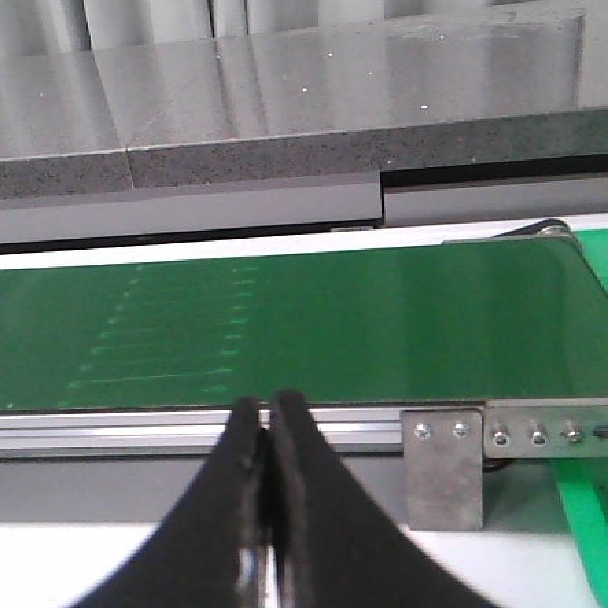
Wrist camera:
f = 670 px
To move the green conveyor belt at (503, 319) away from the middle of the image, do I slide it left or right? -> right
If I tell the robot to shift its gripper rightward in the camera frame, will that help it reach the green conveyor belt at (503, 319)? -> yes
